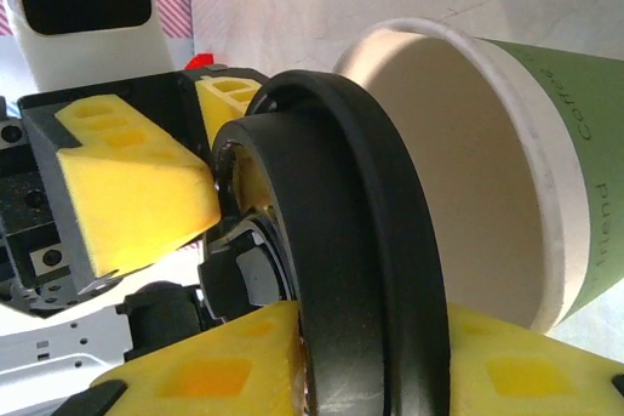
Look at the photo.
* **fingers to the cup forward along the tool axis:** 1.0 centimetres
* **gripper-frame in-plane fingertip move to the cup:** right: 3.7 centimetres; up: 3.1 centimetres
